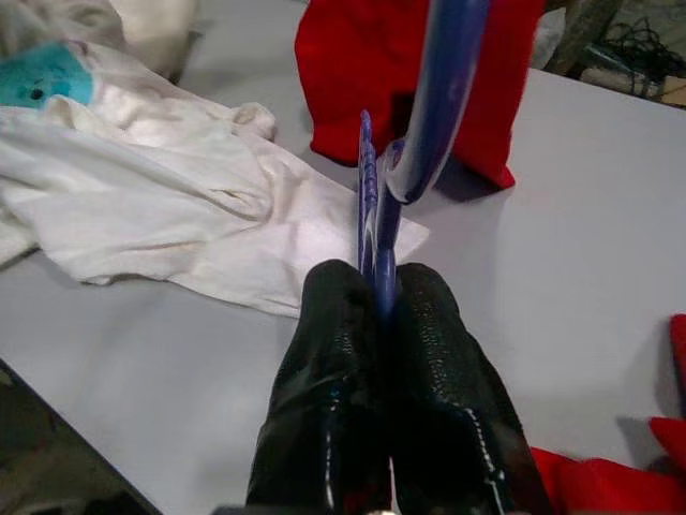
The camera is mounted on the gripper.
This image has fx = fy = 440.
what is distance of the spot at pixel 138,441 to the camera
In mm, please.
178 millimetres
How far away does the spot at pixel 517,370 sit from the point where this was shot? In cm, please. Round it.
23 centimetres
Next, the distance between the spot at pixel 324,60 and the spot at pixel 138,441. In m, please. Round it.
0.27 metres
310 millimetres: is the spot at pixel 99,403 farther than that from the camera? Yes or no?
No
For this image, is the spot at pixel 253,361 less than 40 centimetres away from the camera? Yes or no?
Yes
